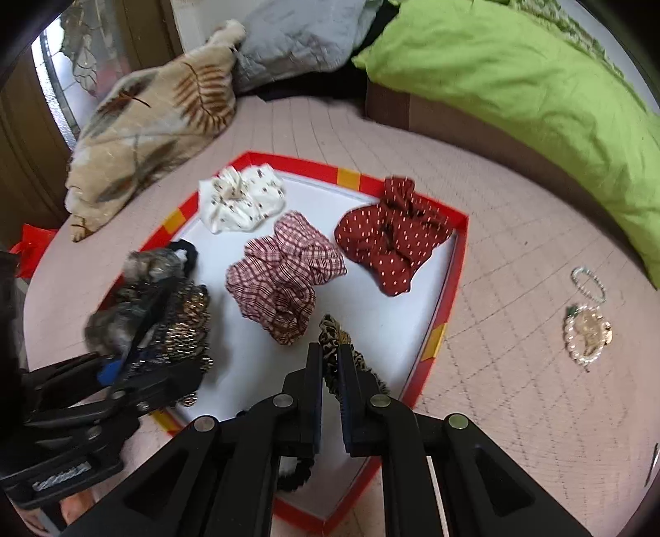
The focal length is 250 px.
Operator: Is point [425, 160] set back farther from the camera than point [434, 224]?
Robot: Yes.
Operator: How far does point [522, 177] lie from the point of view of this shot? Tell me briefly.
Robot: The estimated depth of point [522, 177] from the camera is 28.6 centimetres.
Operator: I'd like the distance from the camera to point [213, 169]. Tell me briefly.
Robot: Seen from the camera, point [213, 169] lies at a depth of 31.9 centimetres.
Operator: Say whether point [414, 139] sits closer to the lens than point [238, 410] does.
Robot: No.
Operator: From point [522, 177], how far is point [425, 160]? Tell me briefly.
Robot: The actual distance between point [522, 177] and point [425, 160] is close to 17.6 centimetres.
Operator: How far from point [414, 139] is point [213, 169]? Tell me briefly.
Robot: Point [213, 169] and point [414, 139] sit about 31.5 centimetres from each other.
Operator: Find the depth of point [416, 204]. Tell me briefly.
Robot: The depth of point [416, 204] is 19.1 centimetres.
